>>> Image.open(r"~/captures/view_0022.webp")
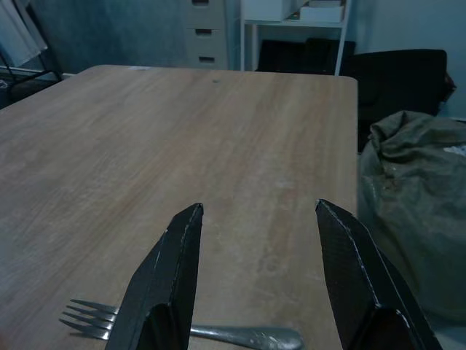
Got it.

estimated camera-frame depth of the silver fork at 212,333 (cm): 23
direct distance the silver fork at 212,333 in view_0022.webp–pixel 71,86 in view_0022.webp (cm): 68
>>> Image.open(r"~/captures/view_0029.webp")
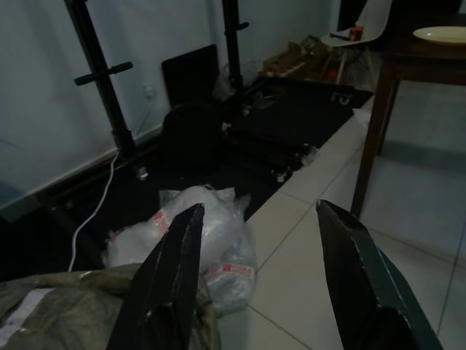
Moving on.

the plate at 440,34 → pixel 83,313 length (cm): 114
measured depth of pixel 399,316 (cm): 7
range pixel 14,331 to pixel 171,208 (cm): 56
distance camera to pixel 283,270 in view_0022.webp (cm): 26
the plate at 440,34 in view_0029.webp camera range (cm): 88
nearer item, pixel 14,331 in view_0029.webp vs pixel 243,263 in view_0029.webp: pixel 14,331 in view_0029.webp
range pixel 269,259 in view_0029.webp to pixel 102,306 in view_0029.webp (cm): 67
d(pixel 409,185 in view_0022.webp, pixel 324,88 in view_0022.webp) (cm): 40
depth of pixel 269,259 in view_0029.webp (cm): 111
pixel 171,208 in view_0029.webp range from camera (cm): 103
